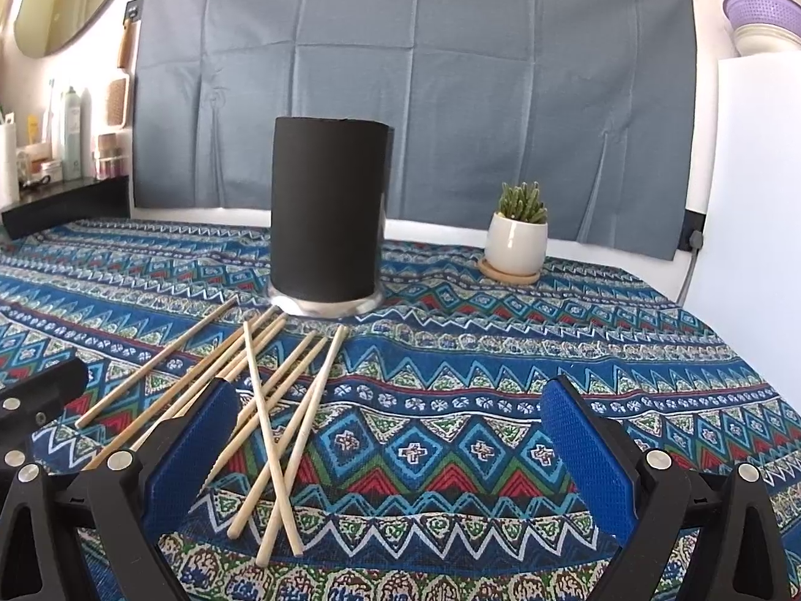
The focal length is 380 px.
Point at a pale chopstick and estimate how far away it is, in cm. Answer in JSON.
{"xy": [186, 336], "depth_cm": 25.0}
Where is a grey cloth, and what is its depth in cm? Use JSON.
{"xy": [512, 57], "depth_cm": 54.0}
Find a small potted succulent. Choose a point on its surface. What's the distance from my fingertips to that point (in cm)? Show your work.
Where the fingertips would meet: at (386, 379), depth ≈ 12.9 cm
Small potted succulent: at (519, 225), depth ≈ 41.6 cm
Forward = object depth - fingertip depth = 41.6 - 12.9 = 28.7 cm
Right of the fingertips ≈ 15.7 cm
Down from the fingertips ≈ -9.4 cm
Straight-line distance = sqrt(forward^2 + right^2 + down^2) = sqrt(28.7^2 + 15.7^2 + (-9.4)^2) = 34.0 cm
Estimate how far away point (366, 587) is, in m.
0.10
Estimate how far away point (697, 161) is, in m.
0.56
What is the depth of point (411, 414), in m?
0.21
